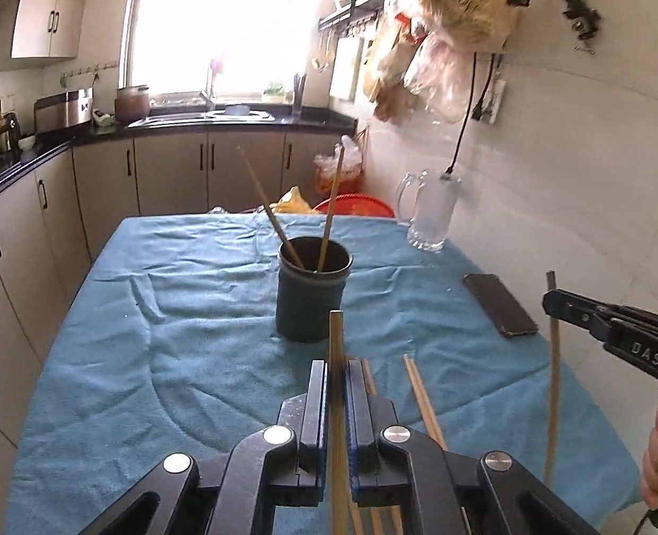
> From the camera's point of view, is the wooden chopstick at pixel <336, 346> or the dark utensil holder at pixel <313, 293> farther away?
The dark utensil holder is more distant.
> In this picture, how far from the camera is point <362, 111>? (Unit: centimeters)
Estimated at 143.4 cm.
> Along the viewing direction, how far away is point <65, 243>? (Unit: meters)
I'd say 1.176 m.
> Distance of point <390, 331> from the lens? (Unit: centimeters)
Maybe 41.6 cm.
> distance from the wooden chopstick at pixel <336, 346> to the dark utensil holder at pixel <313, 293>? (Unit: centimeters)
My estimate is 20.9 cm.
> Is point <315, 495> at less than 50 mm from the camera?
No
